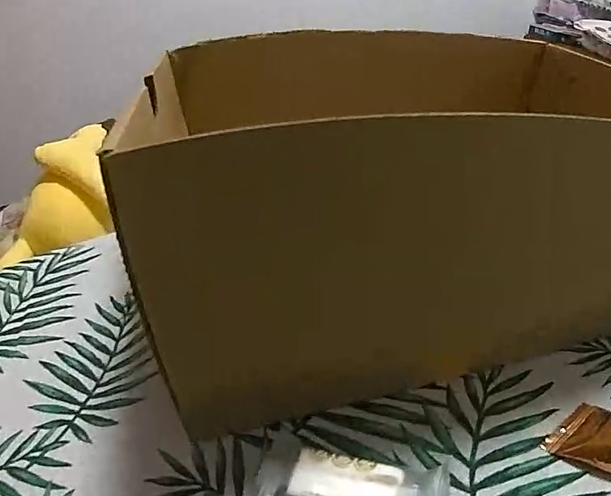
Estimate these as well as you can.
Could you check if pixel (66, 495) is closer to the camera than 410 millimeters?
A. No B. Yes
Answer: B. Yes
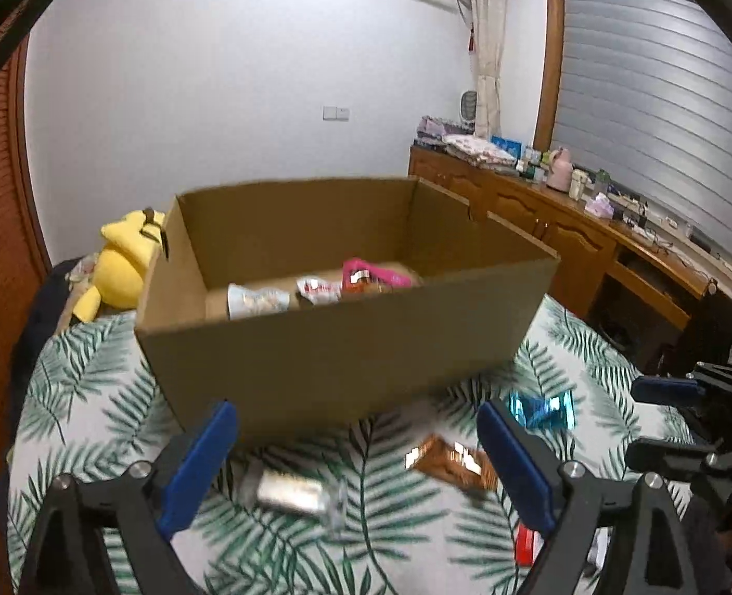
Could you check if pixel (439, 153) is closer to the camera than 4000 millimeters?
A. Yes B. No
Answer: A. Yes
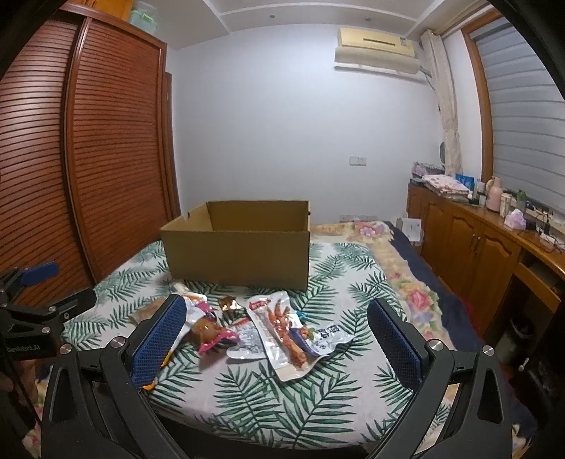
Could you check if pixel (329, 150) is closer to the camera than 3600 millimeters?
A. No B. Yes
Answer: B. Yes
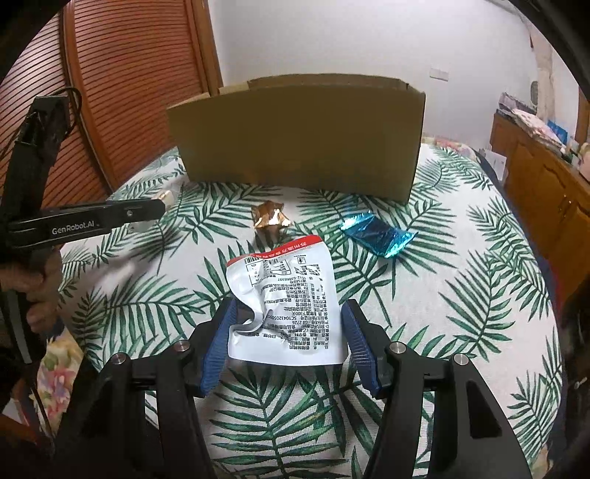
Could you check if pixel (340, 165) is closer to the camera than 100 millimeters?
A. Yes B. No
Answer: B. No
